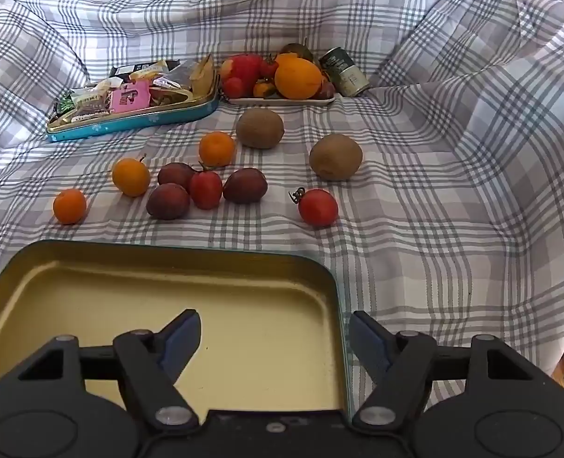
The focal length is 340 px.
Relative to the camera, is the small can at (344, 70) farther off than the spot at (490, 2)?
Yep.

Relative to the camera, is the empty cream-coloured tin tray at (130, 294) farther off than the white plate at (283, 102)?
Nope.

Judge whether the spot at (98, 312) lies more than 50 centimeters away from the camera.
Nope.

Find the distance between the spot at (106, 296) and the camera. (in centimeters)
The depth is 28.1 centimeters.

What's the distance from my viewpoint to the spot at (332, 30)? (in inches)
22.4 inches or so.

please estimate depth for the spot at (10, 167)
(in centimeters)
Approximately 43.2 centimeters.

